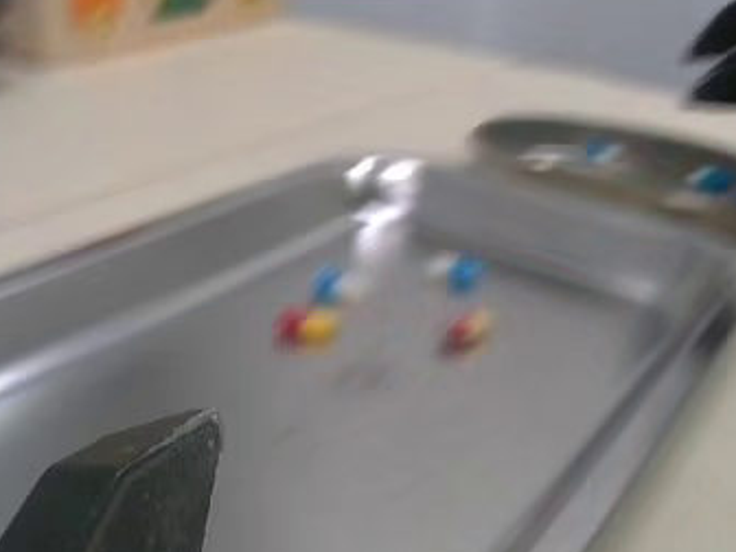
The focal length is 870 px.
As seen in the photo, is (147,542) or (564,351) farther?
(564,351)

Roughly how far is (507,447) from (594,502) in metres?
0.06

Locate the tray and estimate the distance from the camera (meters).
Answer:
(75, 421), 0.261 meters

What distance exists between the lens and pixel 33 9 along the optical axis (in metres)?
0.61

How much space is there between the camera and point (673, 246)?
346mm

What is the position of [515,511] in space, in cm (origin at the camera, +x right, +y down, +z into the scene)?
(4.1, 6.5, 23.1)

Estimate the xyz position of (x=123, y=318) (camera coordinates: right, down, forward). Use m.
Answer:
(-0.086, 0.016, 0.315)

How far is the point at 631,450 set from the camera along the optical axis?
0.22 metres

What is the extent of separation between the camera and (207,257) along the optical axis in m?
0.35

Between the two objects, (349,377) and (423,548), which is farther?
(349,377)

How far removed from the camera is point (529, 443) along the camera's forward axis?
26.1 centimetres

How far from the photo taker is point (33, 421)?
260 millimetres

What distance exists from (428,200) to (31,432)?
210 mm

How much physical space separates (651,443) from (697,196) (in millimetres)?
263

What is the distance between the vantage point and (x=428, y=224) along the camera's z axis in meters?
0.40

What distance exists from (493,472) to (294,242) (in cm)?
16.8

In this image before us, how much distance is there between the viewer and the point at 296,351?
304mm
